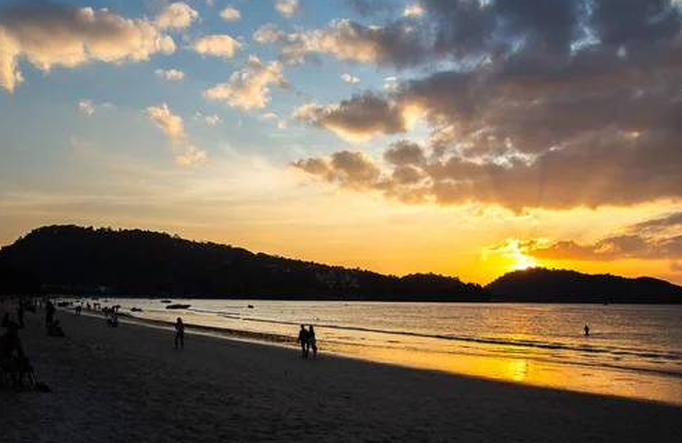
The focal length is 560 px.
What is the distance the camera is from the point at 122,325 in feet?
211

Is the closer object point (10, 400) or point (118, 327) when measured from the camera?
point (10, 400)

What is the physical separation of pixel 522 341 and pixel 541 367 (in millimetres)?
28655

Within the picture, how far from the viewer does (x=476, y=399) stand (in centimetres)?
1906

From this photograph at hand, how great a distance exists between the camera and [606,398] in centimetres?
2086

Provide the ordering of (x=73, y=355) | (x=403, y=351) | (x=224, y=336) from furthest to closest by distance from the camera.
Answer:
(x=224, y=336) → (x=403, y=351) → (x=73, y=355)

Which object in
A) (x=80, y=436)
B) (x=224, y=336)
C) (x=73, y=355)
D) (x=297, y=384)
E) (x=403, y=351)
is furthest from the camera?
(x=224, y=336)

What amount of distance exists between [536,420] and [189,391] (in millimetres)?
9853

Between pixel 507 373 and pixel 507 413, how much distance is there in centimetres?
1366

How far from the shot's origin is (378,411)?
595 inches

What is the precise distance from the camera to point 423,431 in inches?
508

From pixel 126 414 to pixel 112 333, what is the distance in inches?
1456

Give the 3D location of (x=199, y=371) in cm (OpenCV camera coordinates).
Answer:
(-543, 580, 2165)

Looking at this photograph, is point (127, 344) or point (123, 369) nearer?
point (123, 369)

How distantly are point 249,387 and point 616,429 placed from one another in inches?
425

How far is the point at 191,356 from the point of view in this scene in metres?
28.5

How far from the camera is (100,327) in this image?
54.2 meters

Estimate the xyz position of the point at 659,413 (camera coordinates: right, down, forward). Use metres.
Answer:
(10.08, 6.09, 17.78)

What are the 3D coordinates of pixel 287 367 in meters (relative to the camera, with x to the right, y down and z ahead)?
(-2.42, 6.69, 25.67)

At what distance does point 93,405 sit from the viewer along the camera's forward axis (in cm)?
1268

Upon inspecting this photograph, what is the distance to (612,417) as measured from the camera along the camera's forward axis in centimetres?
1666

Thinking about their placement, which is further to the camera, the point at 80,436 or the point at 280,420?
the point at 280,420

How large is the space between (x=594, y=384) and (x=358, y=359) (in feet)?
41.7
